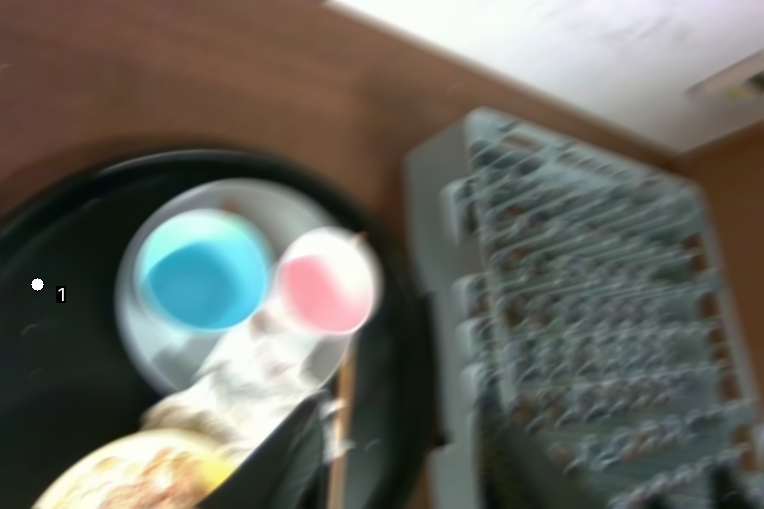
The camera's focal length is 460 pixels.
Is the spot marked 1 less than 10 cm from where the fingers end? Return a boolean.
false

